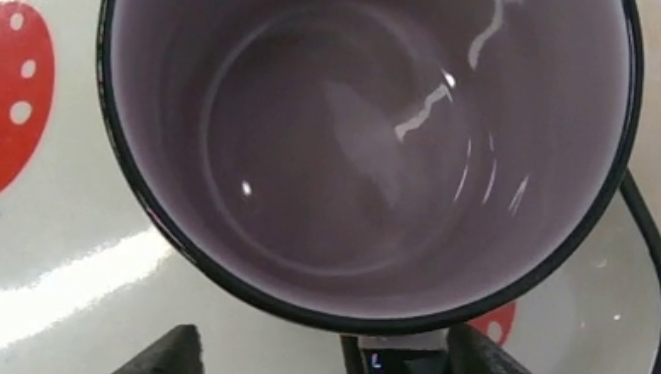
**Question:** Can you measure point (119, 62) to point (658, 22) (cm)? Say it as you would aloud.
**Answer:** seventeen centimetres

**Question:** Camera distance of point (653, 266) (cm)? Say it as you would aloud.
**Answer:** twenty-one centimetres

**Question:** Which lies at a shorter distance from the camera: point (119, 62) or point (592, 315)?
**Answer:** point (119, 62)

**Question:** Is point (209, 0) further back in the scene than point (2, 332)? Write 1 for yes and 0 for no.
**Answer:** 0

**Question:** What is the distance between point (592, 315) and point (2, 332), measured point to point (cm)? Say it as you would aloud.
**Answer:** sixteen centimetres

**Question:** Measure point (209, 0) to point (653, 266), straight line. [cm] Say it as you would aloud.
**Answer:** fourteen centimetres

**Question:** Looking at this photo, what's the depth of point (658, 22) (cm)? Say it as you would aloud.
**Answer:** twenty-two centimetres

**Question:** Distance of point (316, 339) from camera < 9 centimetres? Write 1 for yes and 0 for no.
**Answer:** 0

